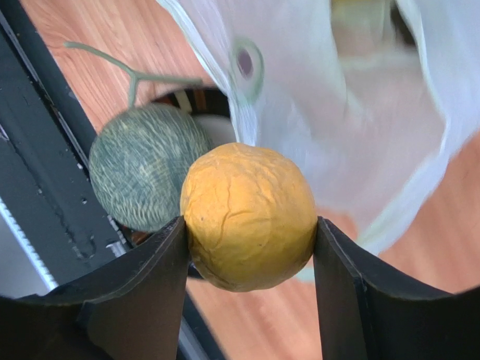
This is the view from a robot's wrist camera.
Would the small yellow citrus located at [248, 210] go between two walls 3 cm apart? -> No.
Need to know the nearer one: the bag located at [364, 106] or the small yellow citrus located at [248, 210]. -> That would be the small yellow citrus.
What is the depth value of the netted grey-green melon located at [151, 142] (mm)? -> Around 271 mm.
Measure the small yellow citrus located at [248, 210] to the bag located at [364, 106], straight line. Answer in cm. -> Just about 28.8 cm.
